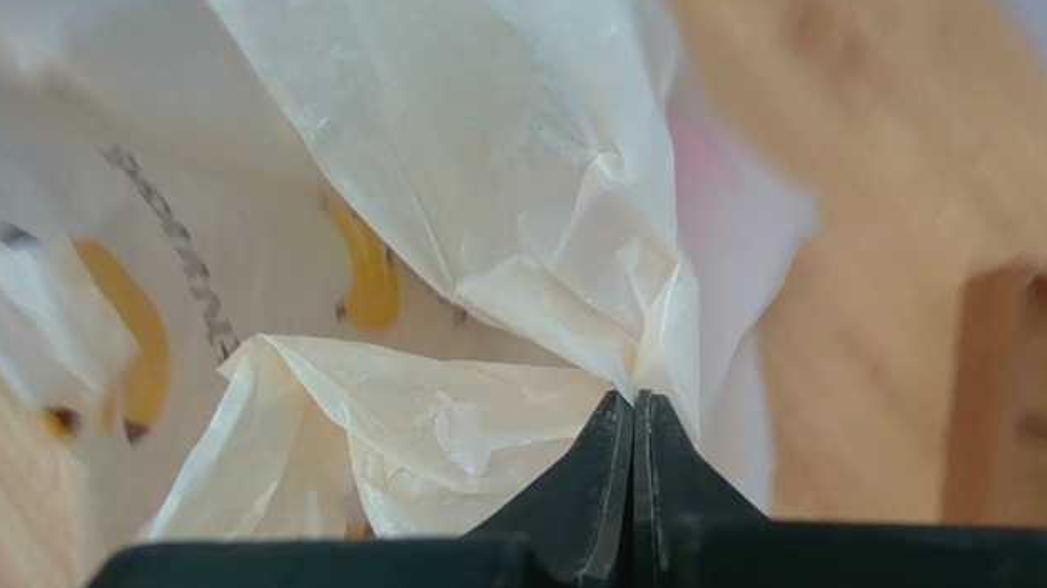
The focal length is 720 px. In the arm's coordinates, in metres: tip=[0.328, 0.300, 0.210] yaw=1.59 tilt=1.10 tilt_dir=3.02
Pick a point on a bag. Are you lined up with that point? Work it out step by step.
Bag: pixel (199, 179)
Going straight down, the gripper lands at: (520, 448)
Error right in the image ≈ -0.152 m
Error up in the image ≈ 0.122 m
Image right, in the arm's axes = (cos(yaw), sin(yaw)) = (cos(1.59), sin(1.59)) = (-0.019, 1.000)
Image up, in the arm's axes = (-sin(yaw), cos(yaw)) = (-1.000, -0.019)
Move = error right * image right + error up * image up = -0.152 * (-0.019, 1.000) + 0.122 * (-1.000, -0.019) = (-0.119, -0.154) m
Target = tip + move = (0.328, 0.300) + (-0.119, -0.154) = (0.209, 0.146) m
Length of the move = sqrt((-0.119)^2 + (-0.154)^2) = 0.195 m
Lined up (within 0.02 m)? 0.195 >= 0.02, so no
